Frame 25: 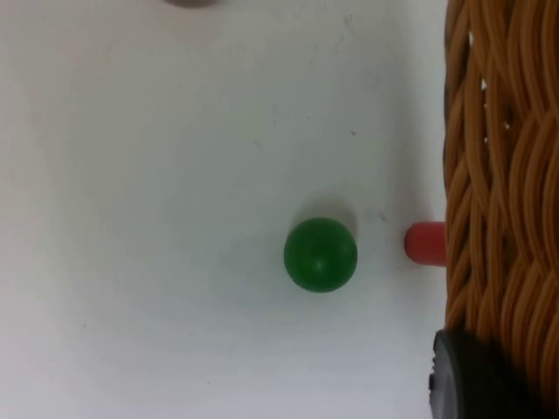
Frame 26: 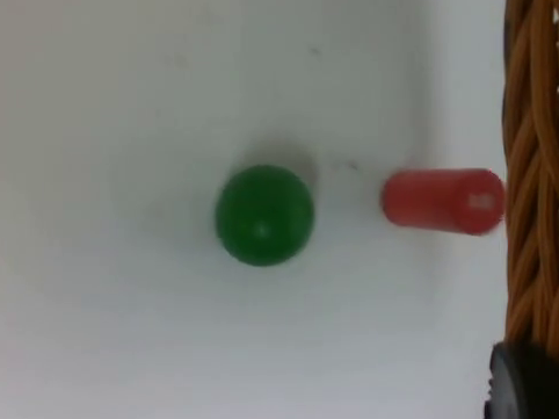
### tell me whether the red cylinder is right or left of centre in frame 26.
right

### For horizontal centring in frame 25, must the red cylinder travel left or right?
left

